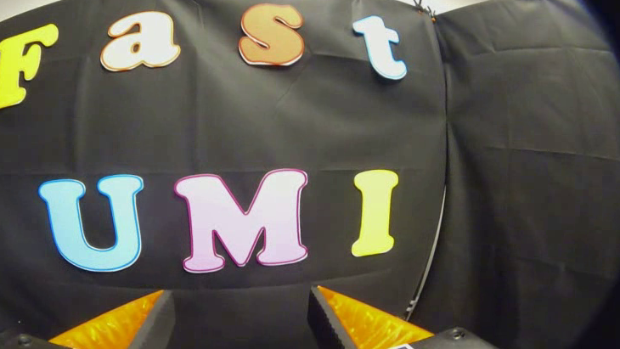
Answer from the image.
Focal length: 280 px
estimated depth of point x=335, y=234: 0.81 m
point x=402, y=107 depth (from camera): 0.91 m
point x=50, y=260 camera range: 0.50 m
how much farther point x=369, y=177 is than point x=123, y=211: 0.25 m
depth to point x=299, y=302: 0.77 m
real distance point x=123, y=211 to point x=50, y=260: 0.32 m
